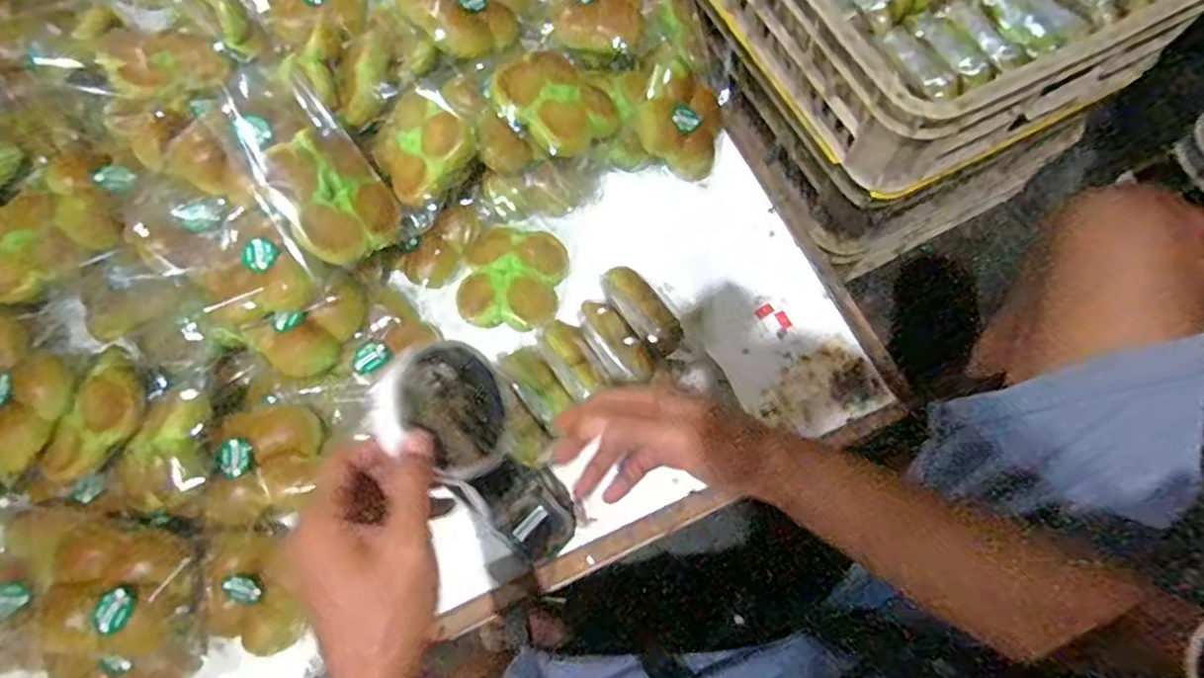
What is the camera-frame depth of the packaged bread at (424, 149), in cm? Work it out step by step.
Edge pixels: (458, 114), (401, 202)
Real size parallel to the image plane: about 10.8 cm
Size in the image = sqrt((458 - 401)^2 + (202 - 114)^2) = 105 px
Focal length: about 670 px
Depth = focal length * real size / size in the image = 670 * 10.8 / 105 = 68.9 cm
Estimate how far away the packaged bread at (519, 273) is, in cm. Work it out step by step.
Edge pixels: (463, 279), (563, 279)
Real size parallel to the image plane: about 10.9 cm
Size in the image = 563 - 463 = 100 px
Depth = focal length * real size / size in the image = 670 * 10.9 / 100 = 73.0 cm
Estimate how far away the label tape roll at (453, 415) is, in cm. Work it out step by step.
Edge pixels: (442, 340), (443, 475)
Real size parallel to the image plane: about 8.1 cm
Size in the image = sqrt((443 - 442)^2 + (475 - 340)^2) = 135 px
Depth = focal length * real size / size in the image = 670 * 8.1 / 135 = 40.2 cm
